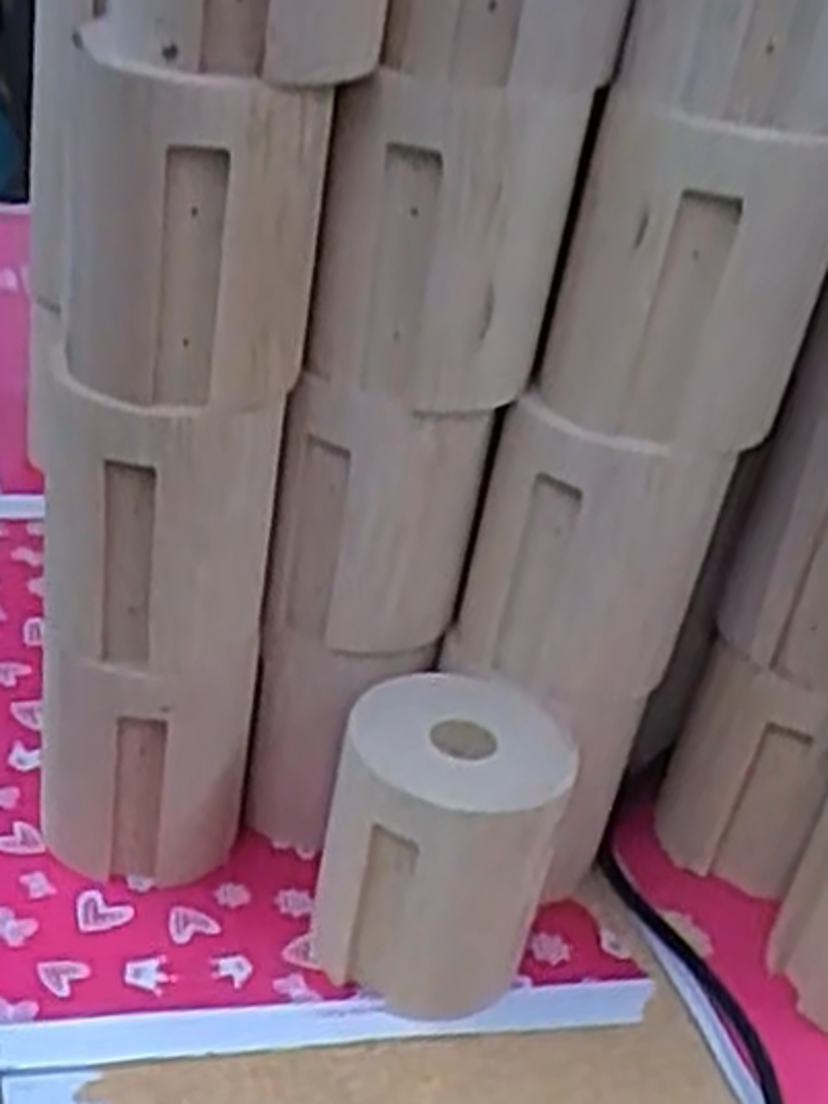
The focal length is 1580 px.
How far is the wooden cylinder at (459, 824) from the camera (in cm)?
57.0
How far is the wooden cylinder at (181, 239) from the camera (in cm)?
51.3
